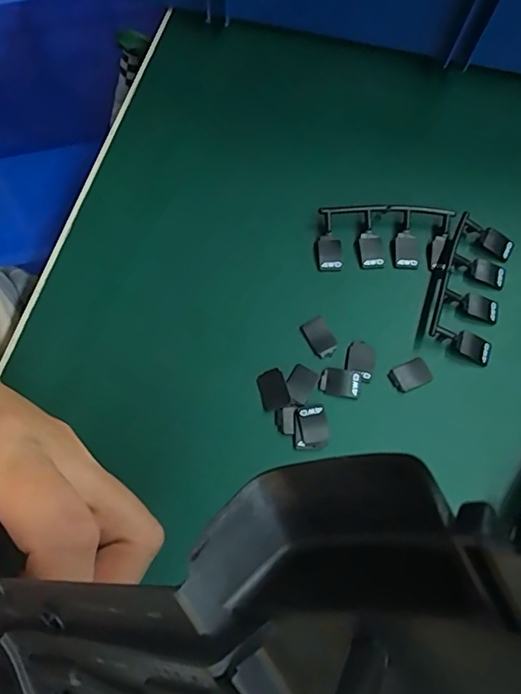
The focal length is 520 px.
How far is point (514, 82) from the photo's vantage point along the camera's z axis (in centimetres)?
26.7

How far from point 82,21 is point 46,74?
118 millimetres

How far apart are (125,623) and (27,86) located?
106.0 cm

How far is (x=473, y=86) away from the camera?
266mm

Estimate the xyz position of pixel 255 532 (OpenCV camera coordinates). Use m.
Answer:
(-0.001, 0.028, 0.080)

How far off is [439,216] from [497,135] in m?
0.071

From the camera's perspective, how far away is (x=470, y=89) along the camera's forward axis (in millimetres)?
266

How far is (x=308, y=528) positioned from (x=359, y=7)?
0.313 metres

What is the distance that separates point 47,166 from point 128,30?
0.299 meters

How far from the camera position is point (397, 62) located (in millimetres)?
272

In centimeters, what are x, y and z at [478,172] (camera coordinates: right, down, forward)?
(11.9, -9.5, 28.2)

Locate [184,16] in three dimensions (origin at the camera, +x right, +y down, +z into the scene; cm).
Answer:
(-4.2, -18.4, 27.6)

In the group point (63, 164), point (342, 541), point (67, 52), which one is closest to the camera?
point (342, 541)

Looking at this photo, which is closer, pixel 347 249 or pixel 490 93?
pixel 347 249

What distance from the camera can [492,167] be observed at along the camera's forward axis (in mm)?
276

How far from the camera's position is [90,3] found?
2.727ft

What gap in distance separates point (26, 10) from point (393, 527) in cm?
107.1

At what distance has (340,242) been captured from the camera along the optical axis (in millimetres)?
239

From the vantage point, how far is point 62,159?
97.8 cm

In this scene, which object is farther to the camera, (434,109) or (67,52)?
(67,52)

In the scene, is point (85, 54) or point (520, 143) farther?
point (85, 54)

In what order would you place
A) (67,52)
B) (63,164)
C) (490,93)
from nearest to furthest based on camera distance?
(490,93) → (67,52) → (63,164)

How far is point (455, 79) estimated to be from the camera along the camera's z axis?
26.6 centimetres
